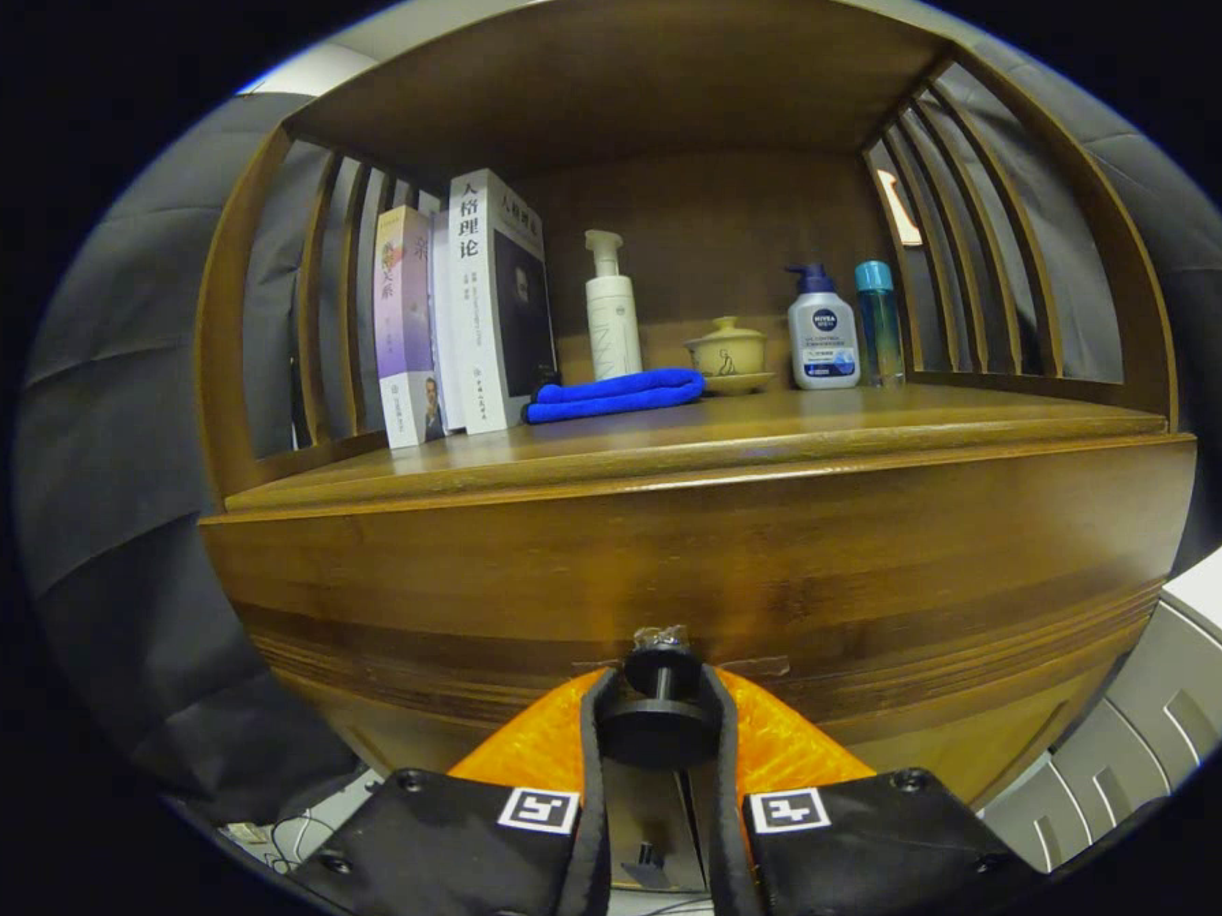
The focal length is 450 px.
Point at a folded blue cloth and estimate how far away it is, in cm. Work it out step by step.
Location: (615, 395)
Edge pixels: (527, 406), (704, 382)
Size in pixels = sqrt((704 - 527)^2 + (406 - 382)^2) = 179 px
Real size ≈ 14.0 cm
Depth = focal length * real size / size in pixels = 450 * 14.0 / 179 = 35.2 cm
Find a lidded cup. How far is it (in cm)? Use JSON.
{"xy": [728, 351], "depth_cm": 38.1}
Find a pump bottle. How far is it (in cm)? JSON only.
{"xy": [612, 310], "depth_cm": 36.6}
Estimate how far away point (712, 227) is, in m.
0.424
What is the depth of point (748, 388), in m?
0.394
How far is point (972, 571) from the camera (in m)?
0.137
